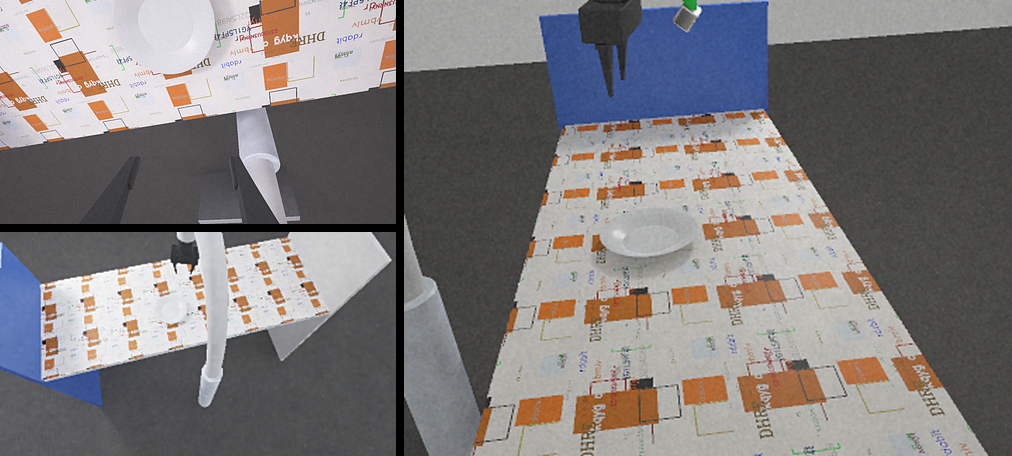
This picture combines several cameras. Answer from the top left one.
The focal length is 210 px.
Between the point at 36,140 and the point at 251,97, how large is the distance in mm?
547

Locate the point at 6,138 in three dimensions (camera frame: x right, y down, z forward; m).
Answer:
(-0.497, 0.069, 0.552)

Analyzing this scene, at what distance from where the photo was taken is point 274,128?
1.368 meters

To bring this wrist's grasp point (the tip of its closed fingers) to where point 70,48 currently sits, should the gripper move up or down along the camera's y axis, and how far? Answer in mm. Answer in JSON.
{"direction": "up", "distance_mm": 140}

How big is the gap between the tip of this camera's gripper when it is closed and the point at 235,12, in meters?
0.275

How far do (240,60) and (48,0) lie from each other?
1.060 feet

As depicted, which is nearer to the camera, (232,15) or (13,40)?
(232,15)

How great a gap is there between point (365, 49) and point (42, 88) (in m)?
0.599

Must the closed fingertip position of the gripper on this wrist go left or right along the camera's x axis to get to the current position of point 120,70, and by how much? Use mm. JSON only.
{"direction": "left", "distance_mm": 139}

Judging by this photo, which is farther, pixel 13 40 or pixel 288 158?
pixel 288 158

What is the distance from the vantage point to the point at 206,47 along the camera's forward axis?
338 mm

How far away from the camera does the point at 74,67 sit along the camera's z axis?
40.5 cm

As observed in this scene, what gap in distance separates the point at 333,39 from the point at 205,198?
4.677 ft

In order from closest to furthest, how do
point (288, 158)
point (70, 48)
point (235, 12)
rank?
point (235, 12) → point (70, 48) → point (288, 158)

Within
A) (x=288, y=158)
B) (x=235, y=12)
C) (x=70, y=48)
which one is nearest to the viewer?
(x=235, y=12)

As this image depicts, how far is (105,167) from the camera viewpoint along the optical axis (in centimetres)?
179.4

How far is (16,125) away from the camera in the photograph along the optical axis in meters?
0.518

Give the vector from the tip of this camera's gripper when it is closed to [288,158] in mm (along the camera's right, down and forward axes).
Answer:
(652, 302, 1400)

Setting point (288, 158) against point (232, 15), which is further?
point (288, 158)

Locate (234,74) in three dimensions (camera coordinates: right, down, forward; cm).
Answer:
(6.6, -6.8, 38.1)

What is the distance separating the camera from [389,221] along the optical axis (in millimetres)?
1863

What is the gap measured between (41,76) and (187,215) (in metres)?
2.063

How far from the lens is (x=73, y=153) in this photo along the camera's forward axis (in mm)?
1722

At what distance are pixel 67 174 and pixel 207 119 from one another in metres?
1.442

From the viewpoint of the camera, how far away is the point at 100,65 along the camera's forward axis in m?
0.397

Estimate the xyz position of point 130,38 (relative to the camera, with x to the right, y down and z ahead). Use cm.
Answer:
(-11.0, -12.0, 34.7)

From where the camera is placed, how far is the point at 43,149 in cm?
173.5
